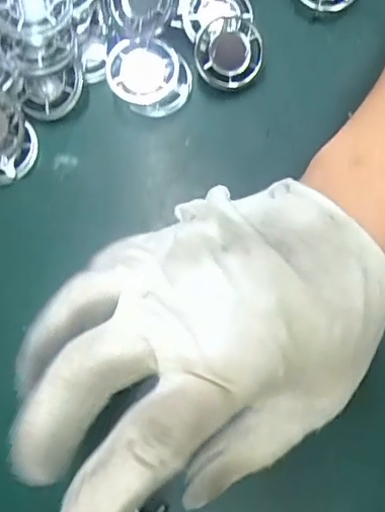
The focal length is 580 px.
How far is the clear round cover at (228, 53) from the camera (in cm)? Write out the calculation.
Edges: (229, 16), (229, 91)
Physical span: about 4.1 cm
Span in pixels = 91 - 16 = 75 px
Depth = focal length * physical span / span in pixels = 580 * 4.1 / 75 = 31.7 cm
